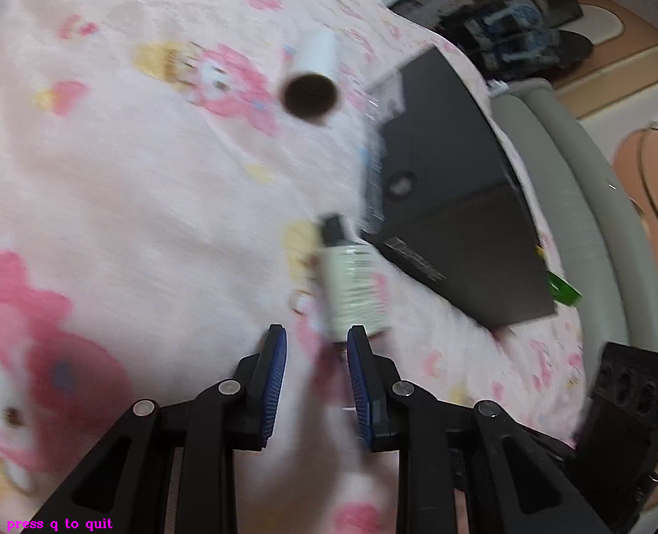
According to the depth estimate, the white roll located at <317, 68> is 157 mm from the camera.
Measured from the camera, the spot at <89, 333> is 64 mm away.
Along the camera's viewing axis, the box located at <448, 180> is 166 mm out.
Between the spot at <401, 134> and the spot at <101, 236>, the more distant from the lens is the spot at <401, 134>.
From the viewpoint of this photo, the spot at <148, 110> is 96 mm away.
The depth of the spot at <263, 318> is 115 mm.
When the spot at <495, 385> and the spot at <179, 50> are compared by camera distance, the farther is the spot at <495, 385>.
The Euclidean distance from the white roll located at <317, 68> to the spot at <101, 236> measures 163 mm.
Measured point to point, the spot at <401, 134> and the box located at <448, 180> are 77 mm apart.
